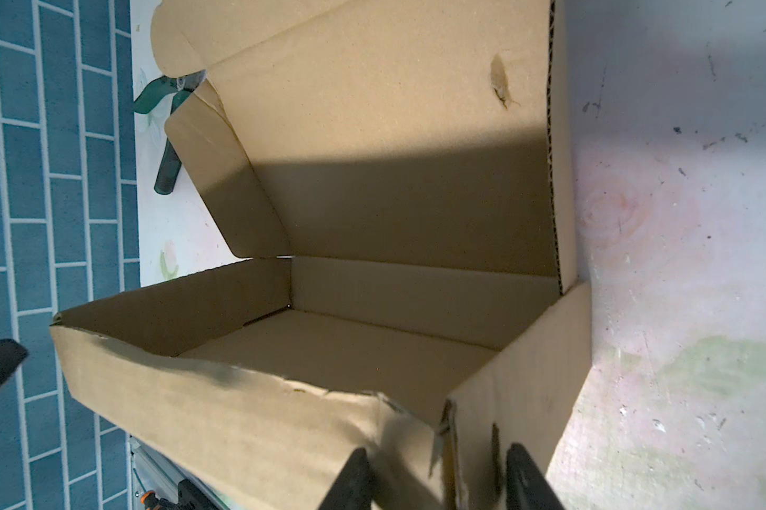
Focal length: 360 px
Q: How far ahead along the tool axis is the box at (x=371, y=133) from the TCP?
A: 158 mm
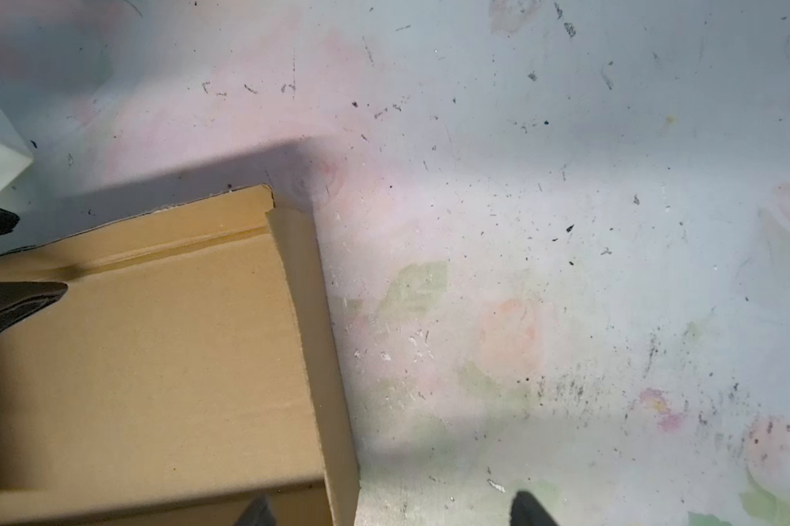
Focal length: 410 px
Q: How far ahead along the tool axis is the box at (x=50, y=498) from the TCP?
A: 130 mm
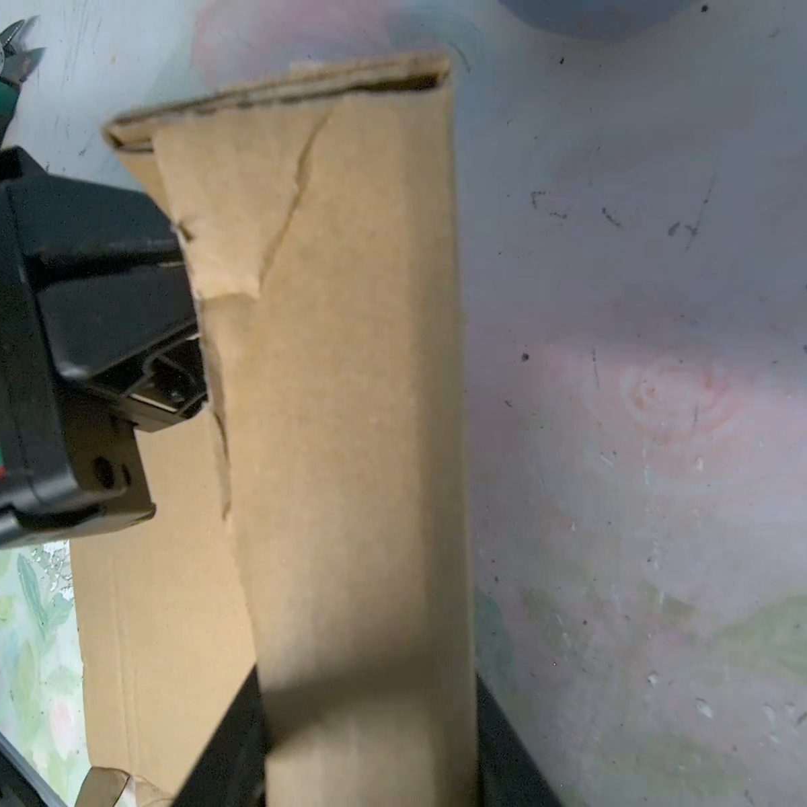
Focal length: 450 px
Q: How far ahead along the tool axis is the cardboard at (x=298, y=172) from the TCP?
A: 7 mm
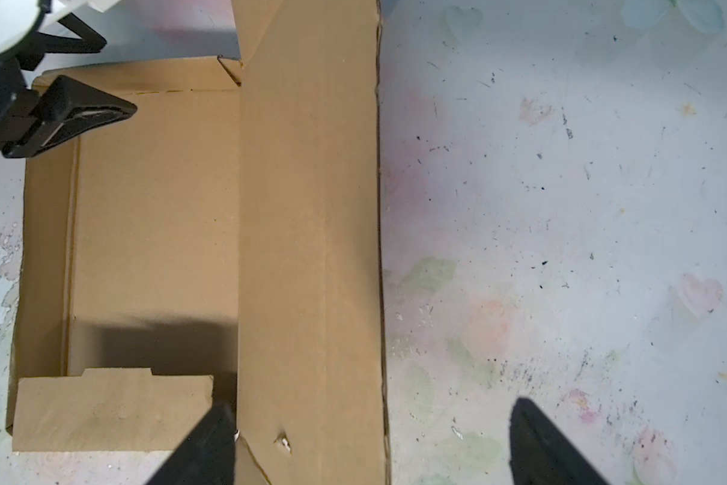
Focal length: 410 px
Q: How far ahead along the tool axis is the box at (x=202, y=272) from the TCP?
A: 234 mm
